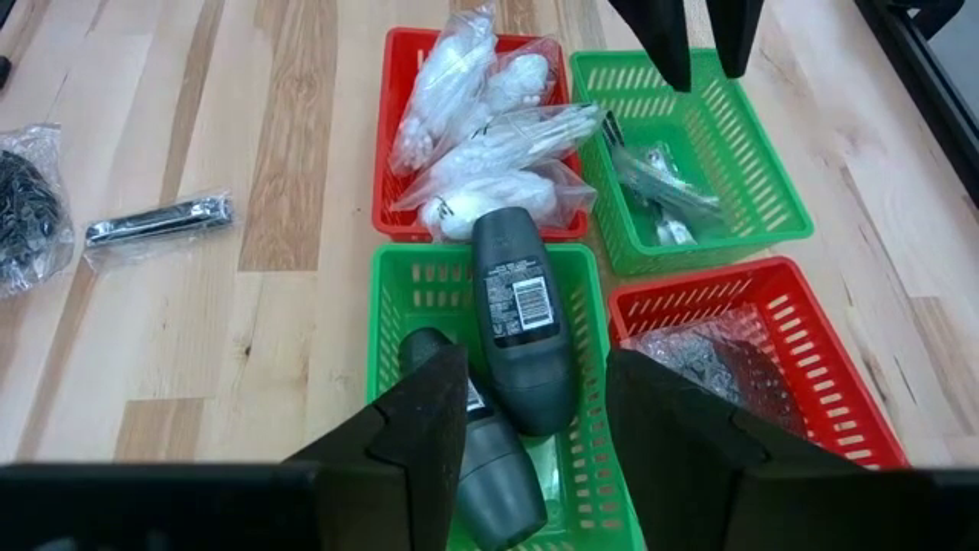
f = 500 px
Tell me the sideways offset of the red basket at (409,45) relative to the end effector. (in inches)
The lateral offset of the red basket at (409,45) from the gripper fingertips is 2.5 in to the left.

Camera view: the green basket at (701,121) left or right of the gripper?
To bring the tool in line with the green basket at (701,121), nudge it right.

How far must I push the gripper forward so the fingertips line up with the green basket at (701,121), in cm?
The forward distance from the fingertips along the approach axis to the green basket at (701,121) is 28.2 cm.

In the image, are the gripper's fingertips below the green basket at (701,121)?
Yes.

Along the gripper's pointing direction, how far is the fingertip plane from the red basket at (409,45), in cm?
The along-axis distance from the fingertips to the red basket at (409,45) works out to 25.8 cm.

